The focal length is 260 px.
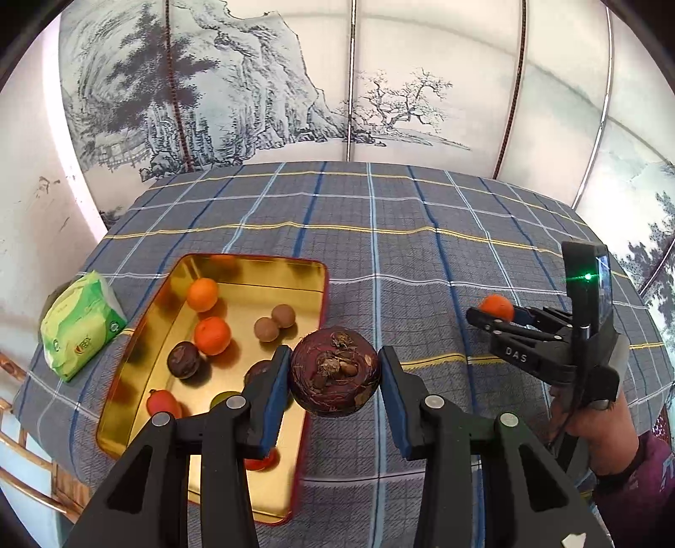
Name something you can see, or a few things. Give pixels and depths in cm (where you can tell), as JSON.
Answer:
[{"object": "folding screen", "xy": [262, 84], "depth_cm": 51.6}, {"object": "grey plaid tablecloth", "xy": [421, 261], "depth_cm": 34.0}, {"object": "green tissue packet", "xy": [82, 323]}]

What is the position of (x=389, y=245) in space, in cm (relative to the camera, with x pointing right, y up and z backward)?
(7.7, 6.0, -36.3)

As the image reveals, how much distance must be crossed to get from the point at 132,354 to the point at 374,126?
75.4 centimetres

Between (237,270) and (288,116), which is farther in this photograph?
(288,116)

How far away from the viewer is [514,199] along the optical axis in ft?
1.735

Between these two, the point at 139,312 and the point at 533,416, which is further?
the point at 139,312

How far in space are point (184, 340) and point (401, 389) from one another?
25.1cm

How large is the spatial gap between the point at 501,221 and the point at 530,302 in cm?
22.2

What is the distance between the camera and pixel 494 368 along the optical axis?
231 mm

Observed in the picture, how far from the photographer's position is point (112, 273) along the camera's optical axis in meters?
0.315

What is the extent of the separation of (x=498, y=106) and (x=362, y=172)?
51.0cm

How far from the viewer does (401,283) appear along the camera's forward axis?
310mm

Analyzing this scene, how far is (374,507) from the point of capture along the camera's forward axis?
0.146 metres

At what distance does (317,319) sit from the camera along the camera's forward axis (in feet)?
0.903

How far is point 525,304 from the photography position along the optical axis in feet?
0.958

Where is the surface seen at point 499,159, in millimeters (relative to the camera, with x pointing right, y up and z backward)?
(534, 415, -649)

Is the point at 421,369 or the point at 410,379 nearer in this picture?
the point at 410,379

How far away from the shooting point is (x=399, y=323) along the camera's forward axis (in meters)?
0.273
